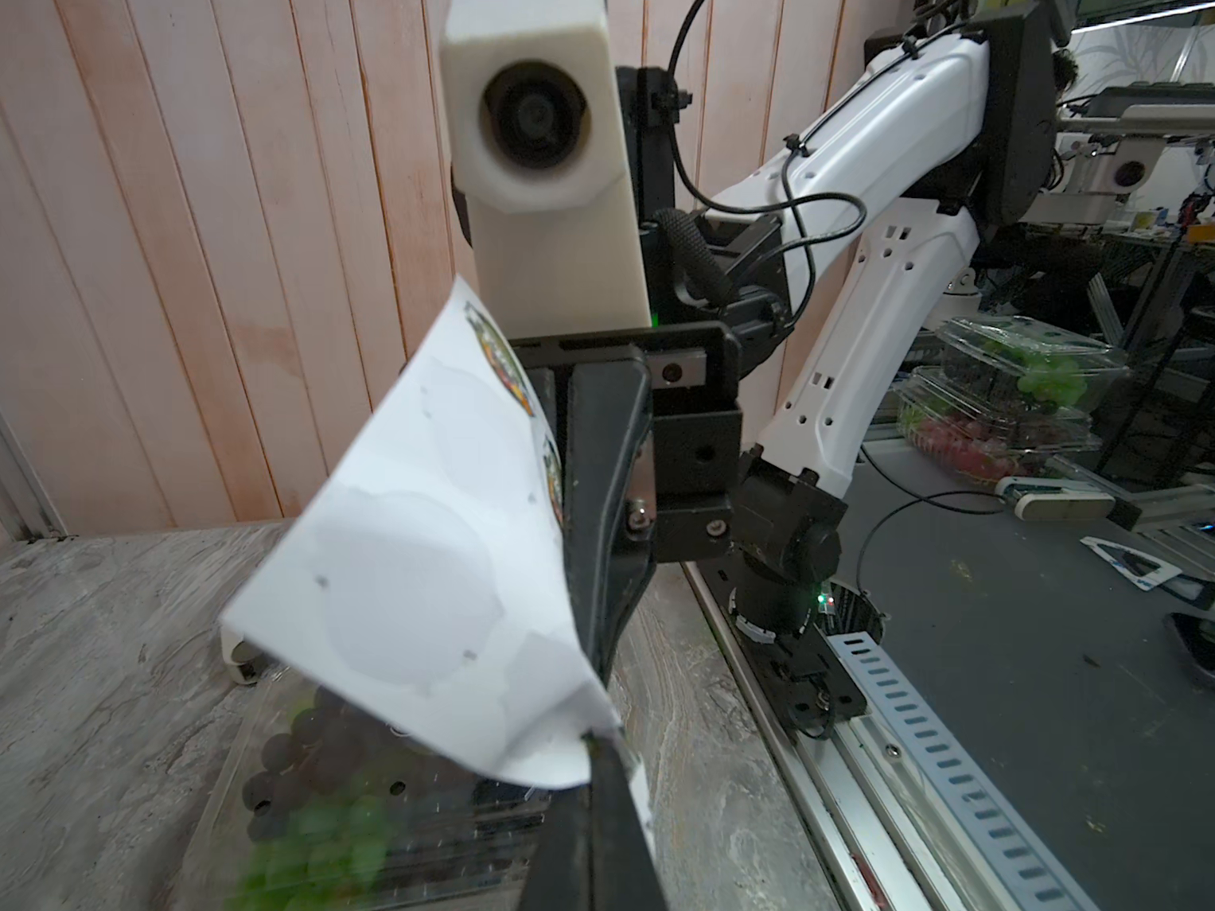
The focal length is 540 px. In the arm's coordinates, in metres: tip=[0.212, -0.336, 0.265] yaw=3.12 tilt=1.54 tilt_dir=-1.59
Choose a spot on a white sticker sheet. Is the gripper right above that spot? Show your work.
White sticker sheet: at (421, 561)
Where the gripper would land: (591, 773)
Gap right in the image ≈ -0.017 m
Gap up in the image ≈ -0.010 m, after correcting for the viewing angle (in raw pixels, the point is above the landing spot)
Image right, in the arm's axes = (cos(yaw), sin(yaw)) = (cos(3.12), sin(3.12)) = (-1.000, 0.022)
Image up, in the arm's axes = (-sin(yaw), cos(yaw)) = (-0.022, -1.000)
Move = gap right * image right + gap up * image up = -0.017 * (-1.000, 0.022) + (-0.010) * (-0.022, -1.000) = (0.017, 0.010) m
Target = tip + move = (0.212, -0.336) + (0.017, 0.010) = (0.229, -0.326) m
Distance to move = sqrt(0.017^2 + 0.010^2) = 0.01972 m
Lined up (within 0.02 m)? 0.01972 < 0.02, so yes
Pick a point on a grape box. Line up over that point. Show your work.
Grape box: at (313, 818)
Where the gripper would land: (591, 773)
Gap right in the image ≈ -0.150 m
Gap up in the image ≈ 0.100 m, after correcting for the viewing angle (in raw pixels, the point is below the landing spot)
Image right, in the arm's axes = (cos(yaw), sin(yaw)) = (cos(3.12), sin(3.12)) = (-1.000, 0.022)
Image up, in the arm's axes = (-sin(yaw), cos(yaw)) = (-0.022, -1.000)
Move = gap right * image right + gap up * image up = -0.150 * (-1.000, 0.022) + 0.100 * (-0.022, -1.000) = (0.148, -0.103) m
Target = tip + move = (0.212, -0.336) + (0.148, -0.103) = (0.360, -0.439) m
Distance to move = sqrt(0.148^2 + (-0.103)^2) = 0.180 m
Lined up before the move (within 0.02 m)? 0.180 >= 0.02, so no
